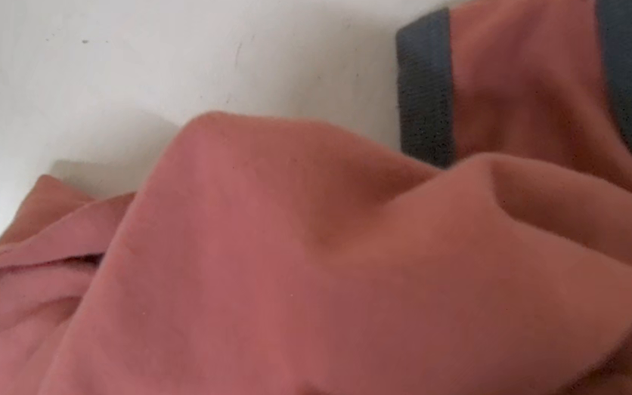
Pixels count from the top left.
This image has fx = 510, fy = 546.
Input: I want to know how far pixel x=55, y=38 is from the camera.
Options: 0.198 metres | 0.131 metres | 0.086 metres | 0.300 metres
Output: 0.198 metres
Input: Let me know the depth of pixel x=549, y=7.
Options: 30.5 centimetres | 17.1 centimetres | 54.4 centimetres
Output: 17.1 centimetres
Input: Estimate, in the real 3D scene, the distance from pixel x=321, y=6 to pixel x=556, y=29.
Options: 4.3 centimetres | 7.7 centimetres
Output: 7.7 centimetres
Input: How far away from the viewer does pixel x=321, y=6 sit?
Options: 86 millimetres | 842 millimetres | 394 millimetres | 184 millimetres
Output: 184 millimetres
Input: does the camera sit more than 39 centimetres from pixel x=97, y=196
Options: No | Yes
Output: No
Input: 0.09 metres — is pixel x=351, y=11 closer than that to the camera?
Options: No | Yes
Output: No
